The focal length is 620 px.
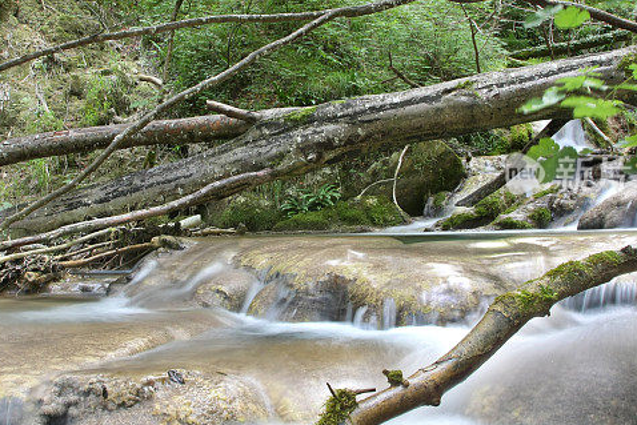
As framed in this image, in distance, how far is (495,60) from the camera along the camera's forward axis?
28.5 ft

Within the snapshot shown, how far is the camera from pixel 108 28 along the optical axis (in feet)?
34.2

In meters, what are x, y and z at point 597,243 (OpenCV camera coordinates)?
(2.32, 0.24, 5.40)

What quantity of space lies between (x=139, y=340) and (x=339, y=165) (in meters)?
5.62

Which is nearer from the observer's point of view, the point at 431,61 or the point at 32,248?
the point at 32,248

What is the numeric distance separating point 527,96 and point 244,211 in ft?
16.9

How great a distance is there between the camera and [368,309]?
4567 millimetres

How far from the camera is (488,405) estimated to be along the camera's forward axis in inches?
136

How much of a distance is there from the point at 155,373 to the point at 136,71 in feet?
23.1

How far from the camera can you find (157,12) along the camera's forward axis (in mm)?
8317

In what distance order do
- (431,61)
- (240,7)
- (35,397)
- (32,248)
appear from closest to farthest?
(35,397) < (32,248) < (240,7) < (431,61)

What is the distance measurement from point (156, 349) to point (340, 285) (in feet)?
4.90

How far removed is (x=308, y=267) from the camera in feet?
17.1

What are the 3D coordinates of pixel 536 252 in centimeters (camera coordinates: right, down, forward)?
(174, 31, 518)

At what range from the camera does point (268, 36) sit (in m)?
8.23

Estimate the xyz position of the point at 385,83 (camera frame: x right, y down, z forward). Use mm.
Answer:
(944, -1840, 8775)

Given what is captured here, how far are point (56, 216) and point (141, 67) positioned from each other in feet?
16.3

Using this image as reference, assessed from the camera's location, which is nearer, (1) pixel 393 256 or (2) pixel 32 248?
(1) pixel 393 256

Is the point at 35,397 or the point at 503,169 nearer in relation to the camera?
the point at 35,397

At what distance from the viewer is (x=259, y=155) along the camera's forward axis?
4.62 meters

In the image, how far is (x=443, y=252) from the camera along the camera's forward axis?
555 cm

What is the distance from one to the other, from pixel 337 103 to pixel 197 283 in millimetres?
2226

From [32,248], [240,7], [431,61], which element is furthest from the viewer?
[431,61]
